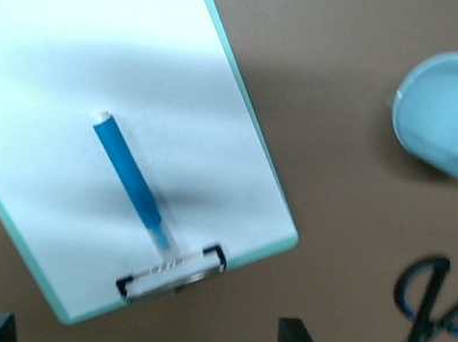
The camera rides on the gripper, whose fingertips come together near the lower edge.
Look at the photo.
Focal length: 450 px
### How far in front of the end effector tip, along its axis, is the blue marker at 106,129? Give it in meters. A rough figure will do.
The forward distance from the fingertips along the approach axis to the blue marker at 106,129 is 0.18 meters.

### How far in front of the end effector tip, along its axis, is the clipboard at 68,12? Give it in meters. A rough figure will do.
The forward distance from the fingertips along the approach axis to the clipboard at 68,12 is 0.17 meters.

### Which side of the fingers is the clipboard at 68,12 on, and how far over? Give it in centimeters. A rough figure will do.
Measured left/right from the fingertips, the clipboard at 68,12 sits 7 centimeters left.

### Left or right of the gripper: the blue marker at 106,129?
With respect to the fingers, the blue marker at 106,129 is located on the left.

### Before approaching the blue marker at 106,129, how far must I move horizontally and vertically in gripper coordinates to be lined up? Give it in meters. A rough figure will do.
In the gripper frame, pointing the fingers straight at the blue marker at 106,129 calls for a shift of 0.04 meters left and 0.07 meters up.

